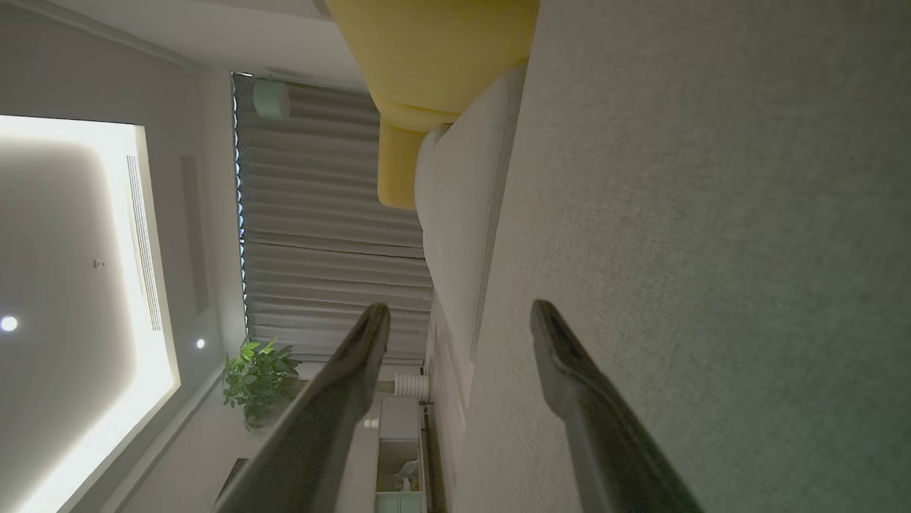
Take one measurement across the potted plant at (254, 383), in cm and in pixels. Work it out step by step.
True size ≈ 73.8 cm
Opposite edges: (231, 406), (291, 349)
Size in pixels = √((291 − 231)² + (406 − 349)²) = 83 px
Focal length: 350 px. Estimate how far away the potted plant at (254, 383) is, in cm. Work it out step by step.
Depth = focal length × true size ÷ size in pixels = 350 × 73.8 ÷ 83 = 311.2 cm
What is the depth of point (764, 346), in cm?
10.4
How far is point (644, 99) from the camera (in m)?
0.163
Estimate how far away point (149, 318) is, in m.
2.776
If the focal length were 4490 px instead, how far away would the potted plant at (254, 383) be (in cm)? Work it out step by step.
Depth = focal length × true size ÷ size in pixels = 4490 × 73.8 ÷ 83 = 3992.3 cm
